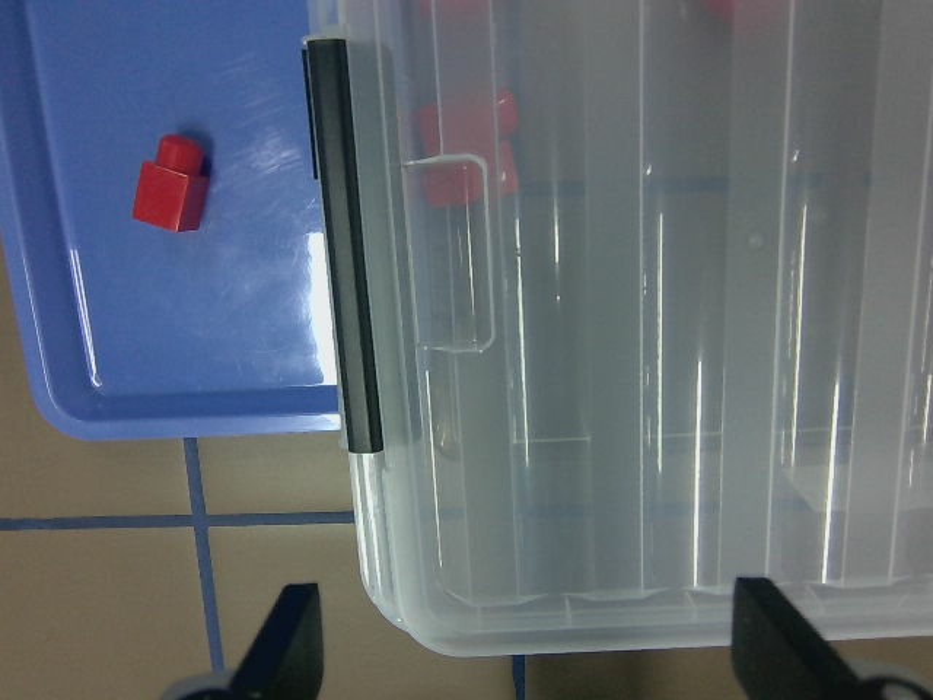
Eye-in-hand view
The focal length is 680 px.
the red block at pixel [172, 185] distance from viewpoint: 40.9 centimeters.
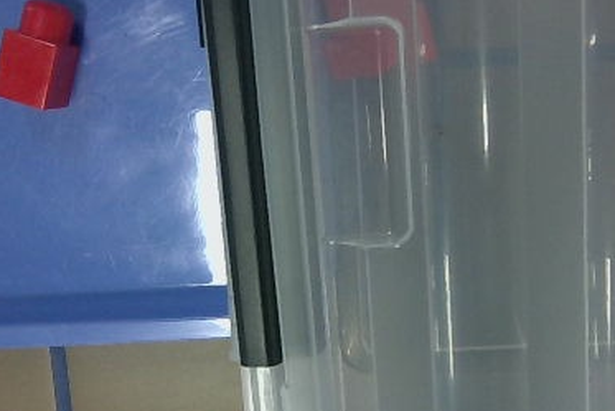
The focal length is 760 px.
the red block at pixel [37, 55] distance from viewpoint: 40.4 centimeters.
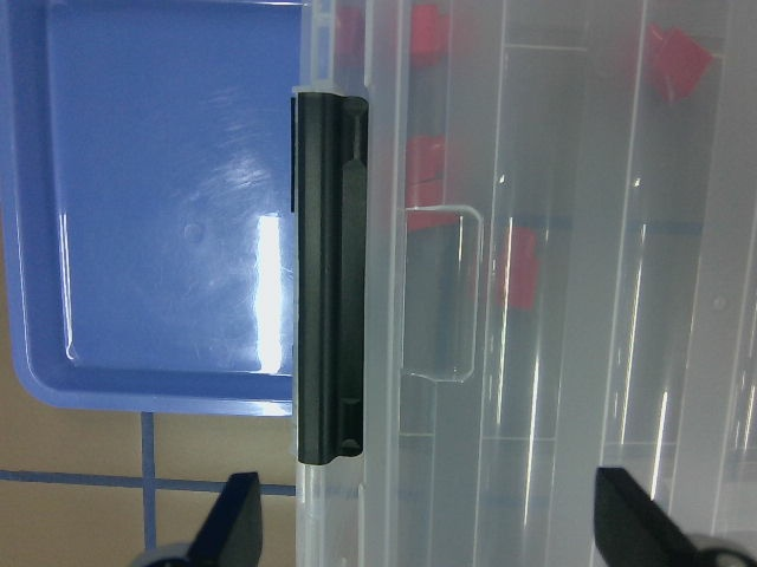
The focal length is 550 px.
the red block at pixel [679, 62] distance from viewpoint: 38.3 centimeters.
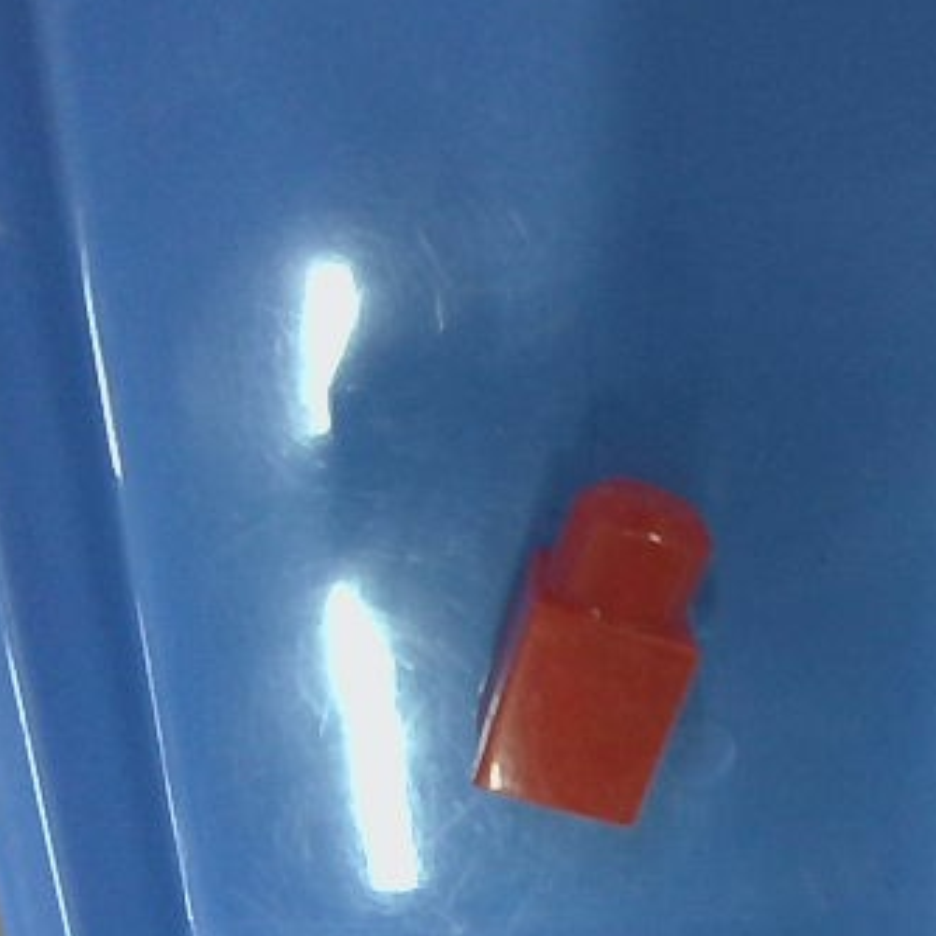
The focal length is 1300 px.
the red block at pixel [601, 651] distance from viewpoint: 21.8 centimeters.
